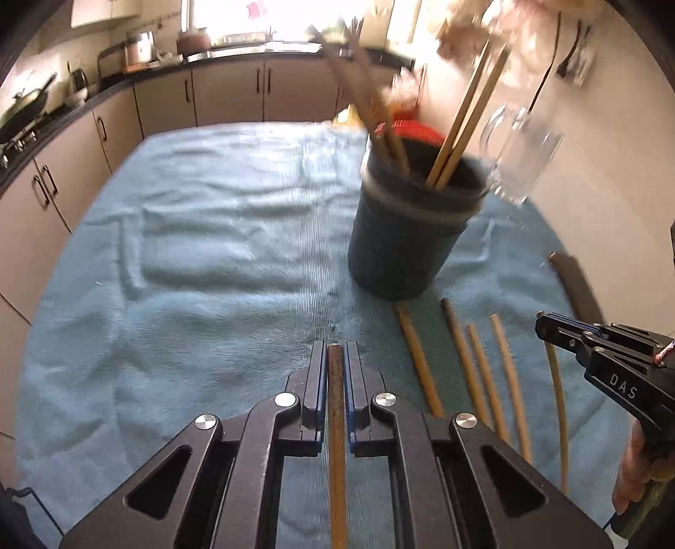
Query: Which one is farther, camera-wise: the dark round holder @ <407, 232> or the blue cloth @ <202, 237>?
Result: blue cloth
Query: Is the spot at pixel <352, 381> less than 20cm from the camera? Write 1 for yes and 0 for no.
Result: 1
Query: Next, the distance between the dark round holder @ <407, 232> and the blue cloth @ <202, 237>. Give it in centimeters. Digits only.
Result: 17.0
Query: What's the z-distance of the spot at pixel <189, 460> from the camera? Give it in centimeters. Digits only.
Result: 4.6
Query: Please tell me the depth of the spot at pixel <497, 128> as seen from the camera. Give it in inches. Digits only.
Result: 12.4
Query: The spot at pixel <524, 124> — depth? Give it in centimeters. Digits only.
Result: 25.8
